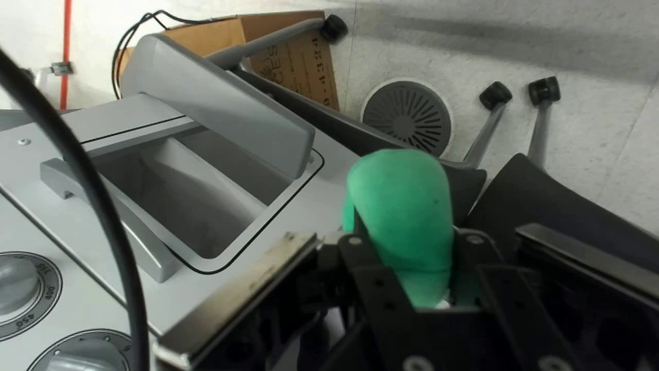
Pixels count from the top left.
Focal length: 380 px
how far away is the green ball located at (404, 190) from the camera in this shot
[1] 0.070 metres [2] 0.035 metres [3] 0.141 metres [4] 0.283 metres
3
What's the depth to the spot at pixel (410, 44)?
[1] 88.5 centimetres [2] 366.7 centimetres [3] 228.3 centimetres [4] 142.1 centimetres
1
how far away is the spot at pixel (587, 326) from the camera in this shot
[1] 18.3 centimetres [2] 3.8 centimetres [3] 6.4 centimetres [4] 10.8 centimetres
4
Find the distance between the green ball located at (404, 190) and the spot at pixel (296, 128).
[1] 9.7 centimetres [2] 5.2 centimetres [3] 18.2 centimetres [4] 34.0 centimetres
3
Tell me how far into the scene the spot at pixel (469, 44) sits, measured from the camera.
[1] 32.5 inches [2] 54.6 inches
1
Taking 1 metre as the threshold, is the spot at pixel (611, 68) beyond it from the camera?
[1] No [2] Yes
1
